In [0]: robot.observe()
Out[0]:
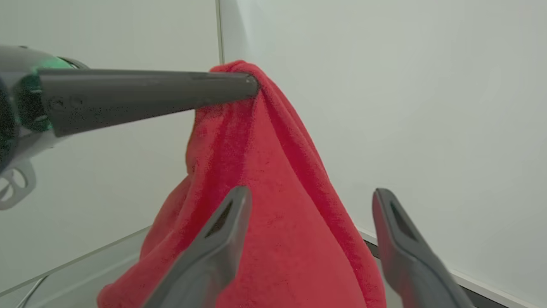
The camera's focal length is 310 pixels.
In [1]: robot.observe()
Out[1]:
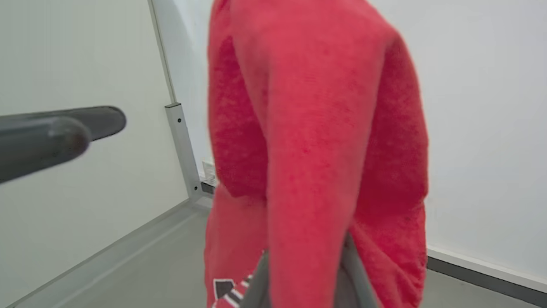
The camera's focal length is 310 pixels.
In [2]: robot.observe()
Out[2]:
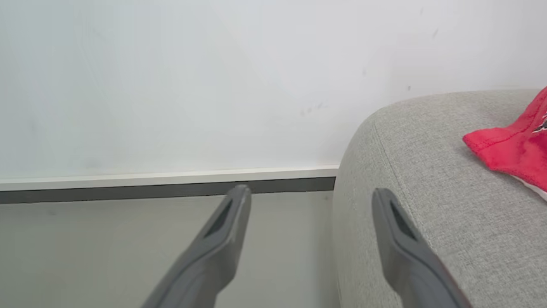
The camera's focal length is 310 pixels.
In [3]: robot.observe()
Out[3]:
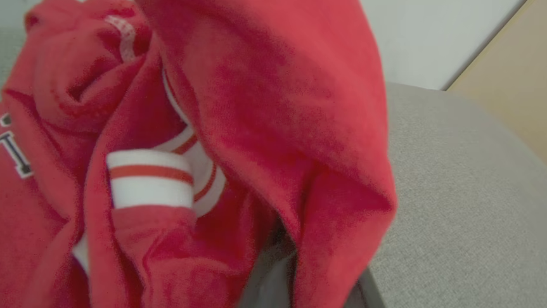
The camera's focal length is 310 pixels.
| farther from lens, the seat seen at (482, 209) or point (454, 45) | Point (454, 45) |
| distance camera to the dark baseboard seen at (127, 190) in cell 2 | 766 millimeters |
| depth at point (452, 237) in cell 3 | 229 millimeters |
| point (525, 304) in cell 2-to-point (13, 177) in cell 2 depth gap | 635 millimeters |
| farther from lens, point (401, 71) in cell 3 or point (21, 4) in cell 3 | Point (401, 71) in cell 3 |
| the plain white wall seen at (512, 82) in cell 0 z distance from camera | 519 millimeters |
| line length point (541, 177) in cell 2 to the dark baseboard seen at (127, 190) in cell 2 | 782 millimeters |
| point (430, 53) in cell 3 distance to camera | 827 millimeters |
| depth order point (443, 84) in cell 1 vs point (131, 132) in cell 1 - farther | Point (131, 132) in cell 1 |
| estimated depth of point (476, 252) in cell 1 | 637 millimeters |
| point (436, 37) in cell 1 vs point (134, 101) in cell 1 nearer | Point (436, 37) in cell 1 |
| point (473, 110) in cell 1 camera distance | 551 millimeters |
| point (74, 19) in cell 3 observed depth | 145 millimeters |
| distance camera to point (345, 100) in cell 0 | 807 millimeters |
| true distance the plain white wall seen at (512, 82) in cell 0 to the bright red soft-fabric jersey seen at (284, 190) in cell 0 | 591 millimeters |
